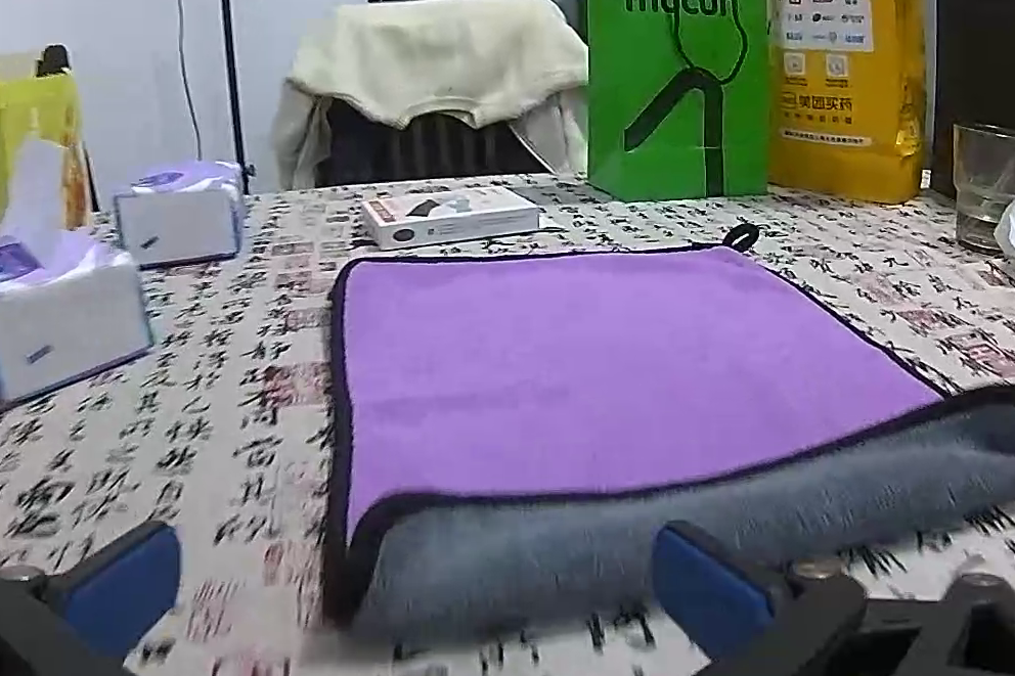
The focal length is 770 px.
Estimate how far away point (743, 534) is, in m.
0.223
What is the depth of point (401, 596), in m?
0.208
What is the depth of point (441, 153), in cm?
155.3
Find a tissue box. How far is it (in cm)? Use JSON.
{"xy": [174, 214], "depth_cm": 57.9}
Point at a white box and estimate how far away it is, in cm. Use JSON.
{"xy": [464, 214], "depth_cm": 60.5}
